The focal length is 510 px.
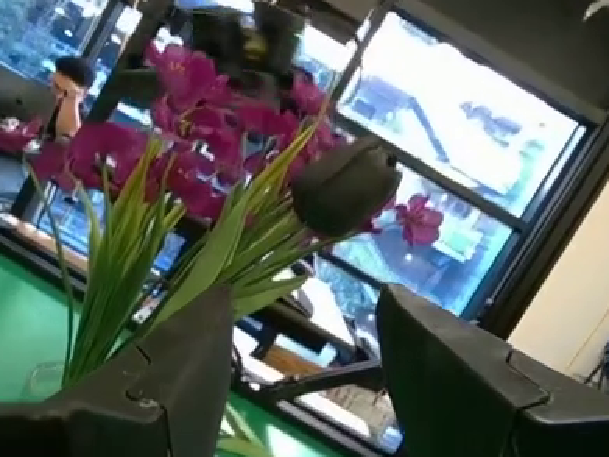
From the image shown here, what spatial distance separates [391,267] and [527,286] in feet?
10.086

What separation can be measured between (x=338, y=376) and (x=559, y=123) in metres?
3.603

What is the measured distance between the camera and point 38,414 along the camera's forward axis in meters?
0.034

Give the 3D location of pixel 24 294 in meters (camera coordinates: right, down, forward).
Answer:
(-0.372, 0.087, 0.636)

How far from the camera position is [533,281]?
74.7 cm

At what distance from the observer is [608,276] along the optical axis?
11.938ft

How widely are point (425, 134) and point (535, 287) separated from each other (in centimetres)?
308.3

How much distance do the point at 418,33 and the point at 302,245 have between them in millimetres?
3726

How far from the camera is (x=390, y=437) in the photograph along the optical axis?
825 mm

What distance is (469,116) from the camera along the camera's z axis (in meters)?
3.690

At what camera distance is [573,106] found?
3.628 meters

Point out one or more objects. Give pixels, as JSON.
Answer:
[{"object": "magenta flowers", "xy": [209, 120]}]

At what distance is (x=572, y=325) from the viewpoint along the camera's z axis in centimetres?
367.7

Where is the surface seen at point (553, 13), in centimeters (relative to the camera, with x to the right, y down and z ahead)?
(168.7, -146.7, 355.2)

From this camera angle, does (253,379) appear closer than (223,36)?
No

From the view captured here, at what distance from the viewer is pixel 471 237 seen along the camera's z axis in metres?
3.817

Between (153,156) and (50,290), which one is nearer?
(153,156)

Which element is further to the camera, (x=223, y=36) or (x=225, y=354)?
(x=223, y=36)
